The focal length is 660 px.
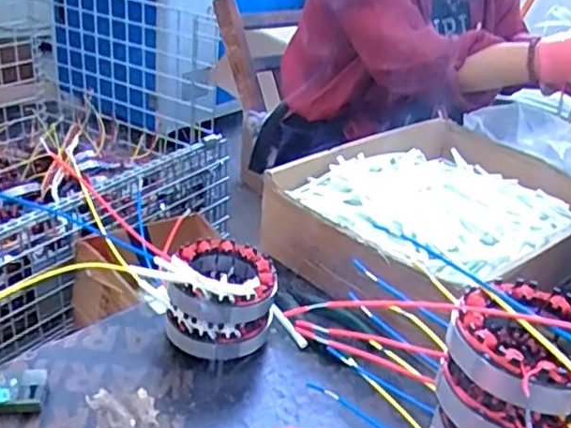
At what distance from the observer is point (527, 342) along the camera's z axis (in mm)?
394

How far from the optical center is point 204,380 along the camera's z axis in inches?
20.43

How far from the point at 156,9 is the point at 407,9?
2.591 ft

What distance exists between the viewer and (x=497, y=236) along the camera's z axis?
0.609 m

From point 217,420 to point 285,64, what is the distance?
2.718ft

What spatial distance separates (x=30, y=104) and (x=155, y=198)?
0.702 m

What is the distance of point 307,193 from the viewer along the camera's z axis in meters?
0.663

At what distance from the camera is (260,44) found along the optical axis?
1369 millimetres

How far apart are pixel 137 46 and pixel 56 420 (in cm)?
117.1

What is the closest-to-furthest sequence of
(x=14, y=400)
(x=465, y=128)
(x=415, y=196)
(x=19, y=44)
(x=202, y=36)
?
(x=14, y=400), (x=415, y=196), (x=465, y=128), (x=202, y=36), (x=19, y=44)

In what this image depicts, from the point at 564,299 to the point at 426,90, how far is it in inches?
23.00

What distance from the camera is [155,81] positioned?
5.278ft

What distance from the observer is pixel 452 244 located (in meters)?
0.572

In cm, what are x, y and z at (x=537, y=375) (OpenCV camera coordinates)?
(12.3, 7.9, 31.9)

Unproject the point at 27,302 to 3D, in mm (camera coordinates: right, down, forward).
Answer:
(-436, 151, 1122)

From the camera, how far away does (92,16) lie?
4.798 ft

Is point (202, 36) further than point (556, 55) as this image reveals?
Yes

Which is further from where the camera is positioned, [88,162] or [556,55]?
[88,162]

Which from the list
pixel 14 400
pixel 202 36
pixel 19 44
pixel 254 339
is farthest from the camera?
pixel 19 44

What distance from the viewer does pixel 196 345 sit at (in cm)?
52.0

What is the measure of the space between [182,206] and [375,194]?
0.838m

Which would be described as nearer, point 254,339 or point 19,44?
point 254,339

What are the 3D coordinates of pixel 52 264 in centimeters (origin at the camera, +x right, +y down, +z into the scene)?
(-40.9, 8.9, 115.9)
